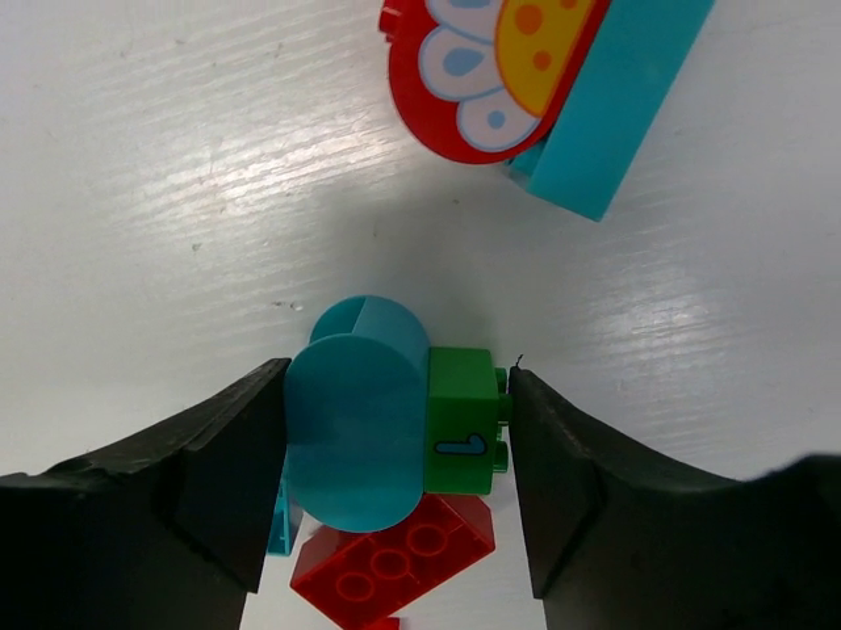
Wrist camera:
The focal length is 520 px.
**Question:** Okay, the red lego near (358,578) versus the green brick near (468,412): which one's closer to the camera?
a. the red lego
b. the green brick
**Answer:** b. the green brick

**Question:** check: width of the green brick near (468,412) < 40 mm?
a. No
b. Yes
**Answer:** b. Yes

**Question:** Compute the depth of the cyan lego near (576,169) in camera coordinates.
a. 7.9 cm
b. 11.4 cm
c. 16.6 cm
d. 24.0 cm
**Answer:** b. 11.4 cm

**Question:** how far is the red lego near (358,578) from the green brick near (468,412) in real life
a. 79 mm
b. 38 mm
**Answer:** a. 79 mm

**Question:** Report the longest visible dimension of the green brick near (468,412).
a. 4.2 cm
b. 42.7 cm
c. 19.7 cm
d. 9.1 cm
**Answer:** a. 4.2 cm

